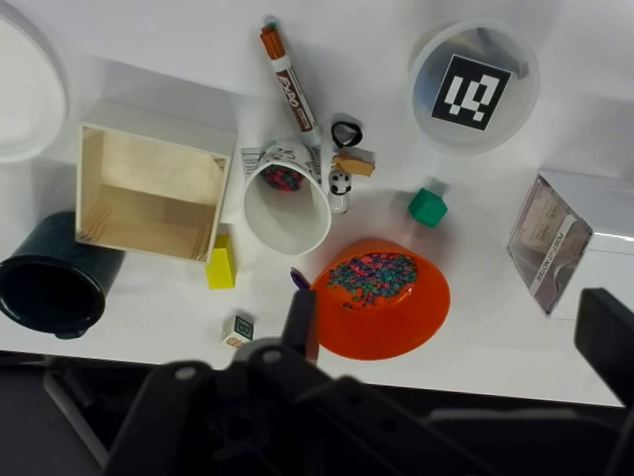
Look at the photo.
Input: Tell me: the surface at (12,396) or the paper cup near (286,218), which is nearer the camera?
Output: paper cup near (286,218)
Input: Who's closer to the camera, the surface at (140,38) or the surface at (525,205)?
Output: surface at (140,38)
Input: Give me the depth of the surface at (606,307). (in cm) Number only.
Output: 13.5
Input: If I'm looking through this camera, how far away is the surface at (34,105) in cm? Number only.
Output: 49.7
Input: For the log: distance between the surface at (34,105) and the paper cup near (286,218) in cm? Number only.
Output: 26.5
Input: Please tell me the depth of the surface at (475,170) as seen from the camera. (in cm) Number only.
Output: 55.3
